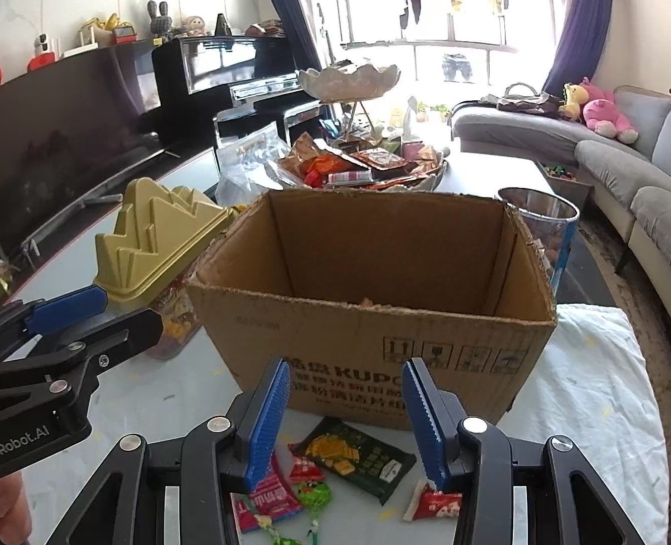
The pale worktop at (598, 388) is at a depth of 22 centimetres.
Between the glossy dark green packet at (358, 456) and the small red wrapper at (434, 501), the one that lies farther from the camera is the glossy dark green packet.
The vector from the open box at (371, 328) to the small red wrapper at (434, 501) has a length of 14 centimetres.
Of the open box at (371, 328) and the spot at (380, 31), the lower depth value goes to the open box at (371, 328).
The depth at the spot at (380, 47) is 323 centimetres.
